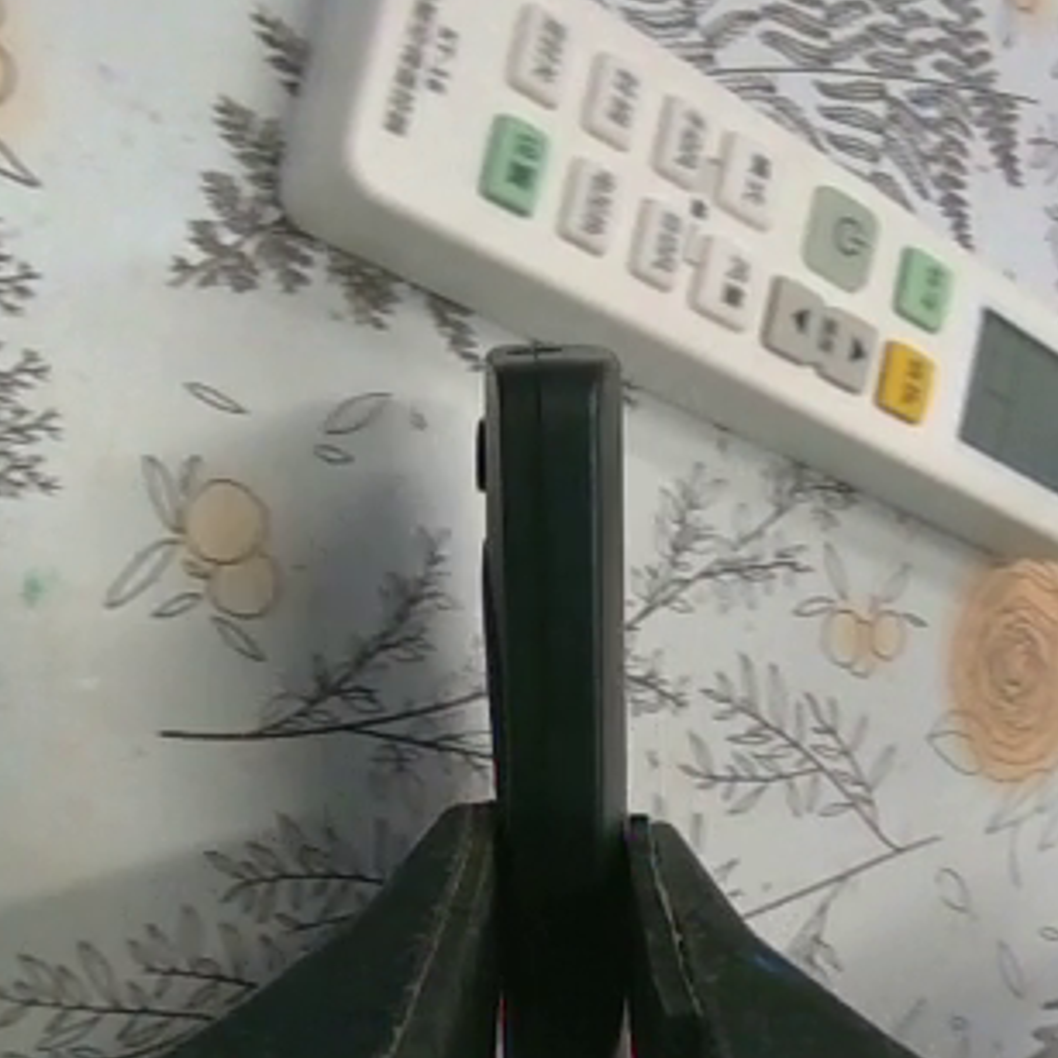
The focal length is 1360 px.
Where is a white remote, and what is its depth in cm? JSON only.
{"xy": [708, 232], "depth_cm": 17.0}
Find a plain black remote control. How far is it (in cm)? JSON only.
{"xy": [560, 539], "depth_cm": 11.8}
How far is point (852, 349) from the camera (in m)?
0.186
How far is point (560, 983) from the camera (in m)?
0.131
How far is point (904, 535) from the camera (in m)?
0.225
